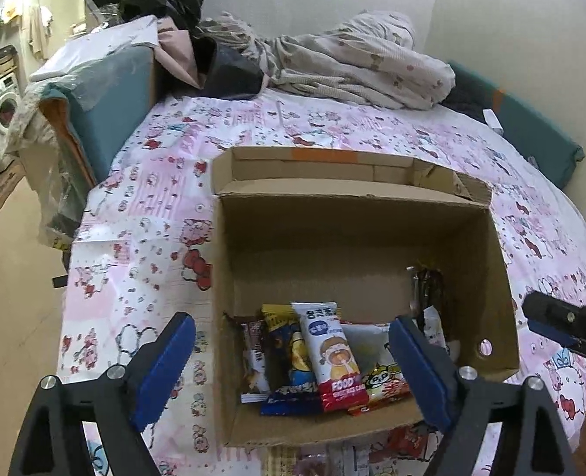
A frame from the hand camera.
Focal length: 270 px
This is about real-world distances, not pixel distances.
> Judging from the image, how far is the point at x=301, y=338 from the point at x=300, y=241?
102 mm.
> What's the range from the camera to the point at x=234, y=46?
813 mm.
> How far does the point at x=300, y=241 lie from the point of view of this shot?
282 mm.
> Kindly provide the distance between the point at x=185, y=146 and the point at x=511, y=154.
1095 mm.
> What distance separates the point at x=511, y=154 from the camera?
749 mm.
> Need to know if the point at x=243, y=115 is further from the camera than the point at x=185, y=146. Return a boolean.
True
> Guess how far the point at x=301, y=338 is from the lens.
221 mm.
